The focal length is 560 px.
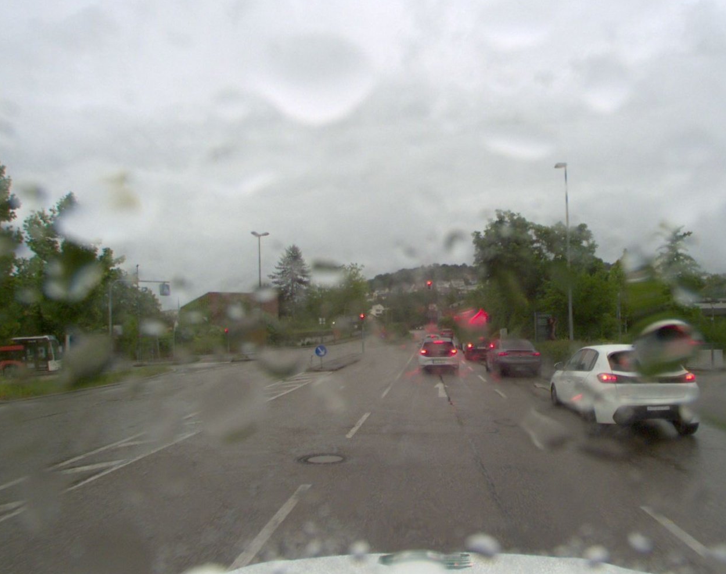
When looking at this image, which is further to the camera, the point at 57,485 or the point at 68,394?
the point at 68,394

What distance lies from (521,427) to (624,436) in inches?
72.4

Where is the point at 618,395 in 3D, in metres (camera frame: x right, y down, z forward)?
(3.87, 1.60, 8.01)

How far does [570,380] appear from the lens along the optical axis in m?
9.73

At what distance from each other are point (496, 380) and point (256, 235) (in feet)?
105

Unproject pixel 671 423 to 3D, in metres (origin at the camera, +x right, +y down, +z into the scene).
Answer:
(4.24, 1.83, 7.20)

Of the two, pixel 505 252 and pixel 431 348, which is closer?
pixel 431 348

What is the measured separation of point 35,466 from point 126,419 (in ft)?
13.8

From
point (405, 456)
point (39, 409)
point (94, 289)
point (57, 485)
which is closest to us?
point (57, 485)

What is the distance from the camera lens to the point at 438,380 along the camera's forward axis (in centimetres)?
1968

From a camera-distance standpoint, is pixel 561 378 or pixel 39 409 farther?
pixel 39 409

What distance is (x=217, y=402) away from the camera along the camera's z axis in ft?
48.0

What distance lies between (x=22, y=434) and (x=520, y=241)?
3371cm

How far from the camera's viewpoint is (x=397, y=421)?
10.5 meters

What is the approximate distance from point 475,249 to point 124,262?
23169mm

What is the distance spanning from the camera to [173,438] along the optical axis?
921 centimetres

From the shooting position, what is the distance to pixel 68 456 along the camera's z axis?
8102 millimetres

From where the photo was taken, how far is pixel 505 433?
8767mm

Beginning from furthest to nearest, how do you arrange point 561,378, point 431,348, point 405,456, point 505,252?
point 505,252 → point 431,348 → point 561,378 → point 405,456

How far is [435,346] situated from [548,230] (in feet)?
72.4

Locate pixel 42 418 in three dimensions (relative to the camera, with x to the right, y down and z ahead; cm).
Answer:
(-677, 282, 1258)

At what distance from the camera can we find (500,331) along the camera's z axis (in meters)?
58.0

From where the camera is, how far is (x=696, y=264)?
42619 millimetres
